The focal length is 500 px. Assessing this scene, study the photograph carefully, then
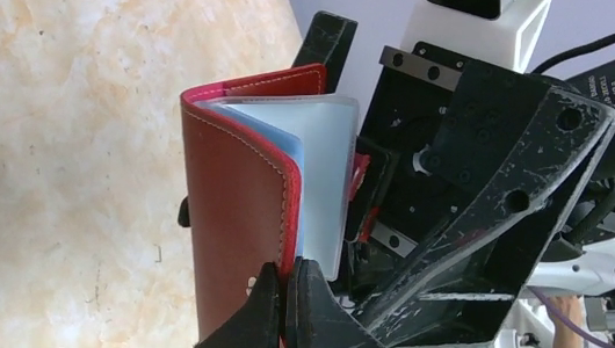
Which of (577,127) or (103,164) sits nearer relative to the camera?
(577,127)

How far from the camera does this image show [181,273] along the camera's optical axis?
40.8cm

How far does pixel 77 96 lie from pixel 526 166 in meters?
0.300

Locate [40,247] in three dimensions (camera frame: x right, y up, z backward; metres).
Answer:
(-0.166, -0.046, -0.302)

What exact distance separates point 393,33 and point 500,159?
22.09 inches

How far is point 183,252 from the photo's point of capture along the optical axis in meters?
0.416

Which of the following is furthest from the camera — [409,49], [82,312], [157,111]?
[157,111]

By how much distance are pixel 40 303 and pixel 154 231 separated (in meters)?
0.112

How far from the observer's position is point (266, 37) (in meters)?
0.619

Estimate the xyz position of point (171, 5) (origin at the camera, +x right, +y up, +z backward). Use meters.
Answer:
(-0.125, 0.154, -0.466)

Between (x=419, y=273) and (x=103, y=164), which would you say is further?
(x=103, y=164)

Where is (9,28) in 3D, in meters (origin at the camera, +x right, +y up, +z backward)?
(-0.188, 0.092, -0.315)

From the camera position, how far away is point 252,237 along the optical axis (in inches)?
5.42

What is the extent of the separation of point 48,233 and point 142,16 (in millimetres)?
209

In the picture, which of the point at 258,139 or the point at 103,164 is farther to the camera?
the point at 103,164

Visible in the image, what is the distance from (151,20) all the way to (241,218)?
351 mm

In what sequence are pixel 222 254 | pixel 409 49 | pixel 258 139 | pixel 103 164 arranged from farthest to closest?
1. pixel 103 164
2. pixel 409 49
3. pixel 222 254
4. pixel 258 139

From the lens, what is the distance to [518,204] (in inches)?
6.77

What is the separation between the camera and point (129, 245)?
0.365 meters

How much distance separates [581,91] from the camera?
25.2 cm

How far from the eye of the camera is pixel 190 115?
0.143 meters

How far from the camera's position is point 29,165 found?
30.7 cm
